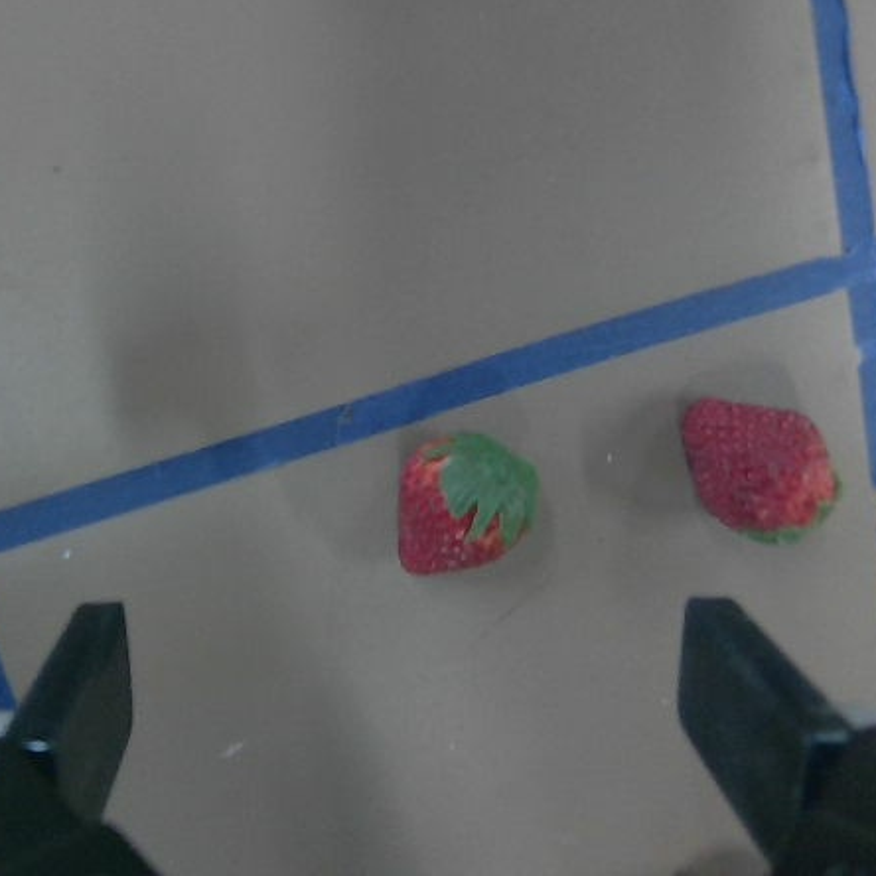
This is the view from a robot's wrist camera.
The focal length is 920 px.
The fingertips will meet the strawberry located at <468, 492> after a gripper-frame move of 0.016 meters to the right, 0.010 meters up and 0.044 meters forward.
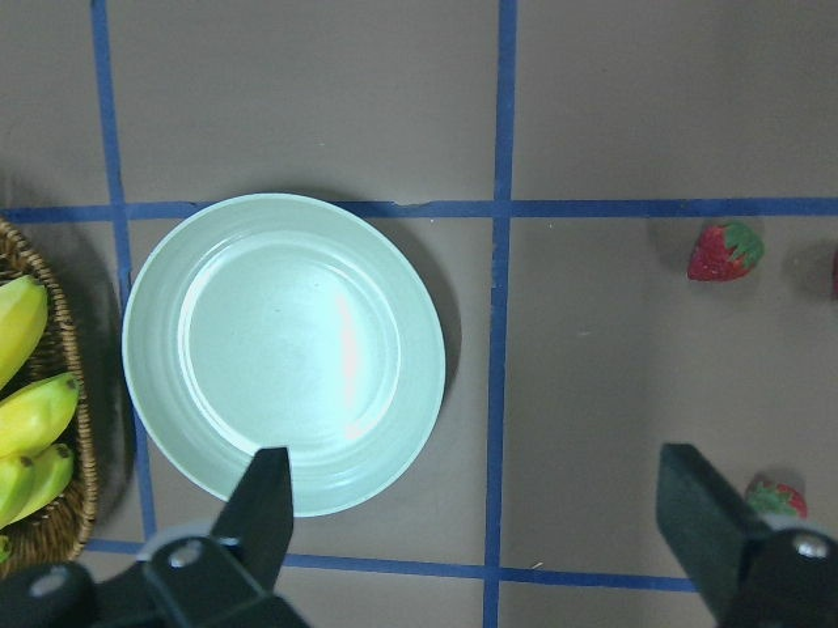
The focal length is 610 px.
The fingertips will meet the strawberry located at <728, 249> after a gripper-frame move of 0.138 meters to the right, 0.038 meters up and 0.169 meters forward.
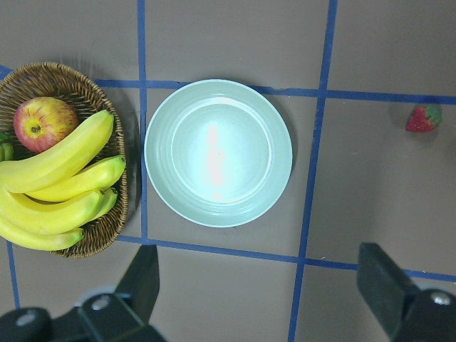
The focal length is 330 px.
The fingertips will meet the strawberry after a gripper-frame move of 0.202 meters to the right, 0.049 meters up and 0.241 meters forward.
